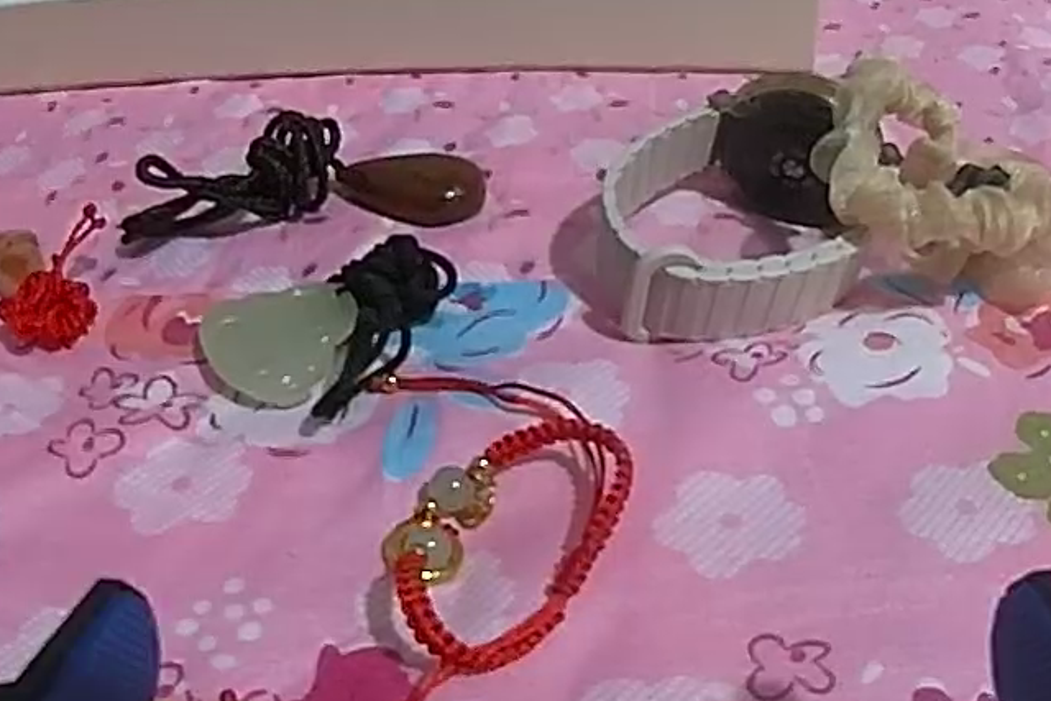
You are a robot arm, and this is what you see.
The arm nudges the sheer cream scrunchie directly toward the jade pendant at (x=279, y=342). In which image direction does the sheer cream scrunchie move, right or left?
Answer:
left
Would shoving the jade pendant leftward bring it closer to the middle of the picture?
Answer:
no
Suppose someone pokes the watch so it slides left in the picture; does it go away from the centre or toward the centre of the frame?
Answer:
toward the centre
Which half, top or bottom, does the sheer cream scrunchie occupy after the frame is given a three-quarter turn anticlockwise?
Answer:
bottom
A vertical line starts at the photo's centre and slides sideways. To cross the watch before reaching a side edge, which way should it slide, left or right?
Answer:
right
If a waterline drawn on the image rose steadily from its bottom edge, which of the sheer cream scrunchie or the jade pendant would it reach last?
Answer:
the sheer cream scrunchie
